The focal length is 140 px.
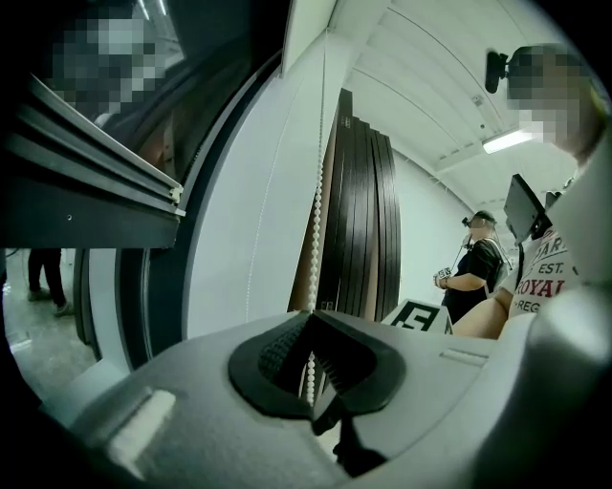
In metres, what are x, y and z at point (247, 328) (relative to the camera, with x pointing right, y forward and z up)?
(-0.037, 0.078, -0.053)

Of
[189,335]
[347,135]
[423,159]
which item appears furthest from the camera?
[423,159]

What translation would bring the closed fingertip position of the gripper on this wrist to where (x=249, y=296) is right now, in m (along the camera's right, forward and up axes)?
(-0.144, 0.208, -0.074)

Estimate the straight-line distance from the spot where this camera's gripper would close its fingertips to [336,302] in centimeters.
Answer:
33.4

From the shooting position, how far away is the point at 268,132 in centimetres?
32.8

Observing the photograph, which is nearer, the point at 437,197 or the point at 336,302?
the point at 336,302

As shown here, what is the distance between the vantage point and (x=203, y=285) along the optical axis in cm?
29.2

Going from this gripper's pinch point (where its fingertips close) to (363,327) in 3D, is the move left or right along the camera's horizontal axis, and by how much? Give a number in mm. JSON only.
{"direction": "right", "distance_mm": 27}

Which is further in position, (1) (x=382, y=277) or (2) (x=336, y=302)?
(1) (x=382, y=277)

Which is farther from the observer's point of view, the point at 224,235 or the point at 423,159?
the point at 423,159

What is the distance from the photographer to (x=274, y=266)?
33.1 centimetres

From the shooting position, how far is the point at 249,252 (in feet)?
1.046

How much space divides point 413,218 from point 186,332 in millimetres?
2284

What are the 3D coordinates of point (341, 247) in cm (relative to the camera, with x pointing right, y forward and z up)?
(10.3, 41.3, -1.4)

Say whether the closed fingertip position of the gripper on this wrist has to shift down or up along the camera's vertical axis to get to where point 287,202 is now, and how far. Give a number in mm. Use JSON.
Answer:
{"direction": "up", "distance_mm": 150}

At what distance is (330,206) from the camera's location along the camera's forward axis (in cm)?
41.0

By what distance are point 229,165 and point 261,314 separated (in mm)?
378

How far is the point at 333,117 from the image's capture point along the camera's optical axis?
36.5cm

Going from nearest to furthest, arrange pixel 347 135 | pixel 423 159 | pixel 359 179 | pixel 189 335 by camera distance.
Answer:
pixel 189 335
pixel 347 135
pixel 359 179
pixel 423 159

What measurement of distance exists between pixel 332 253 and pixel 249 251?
0.736ft

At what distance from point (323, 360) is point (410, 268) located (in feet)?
6.617

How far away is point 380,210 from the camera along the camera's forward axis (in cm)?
56.1

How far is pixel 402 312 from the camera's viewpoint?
162 millimetres

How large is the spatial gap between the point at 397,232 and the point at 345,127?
47.5 centimetres

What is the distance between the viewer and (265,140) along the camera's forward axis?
0.326 meters

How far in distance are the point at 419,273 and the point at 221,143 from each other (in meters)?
2.274

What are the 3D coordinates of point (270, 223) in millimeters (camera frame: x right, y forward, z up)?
(-85, 329, 47)
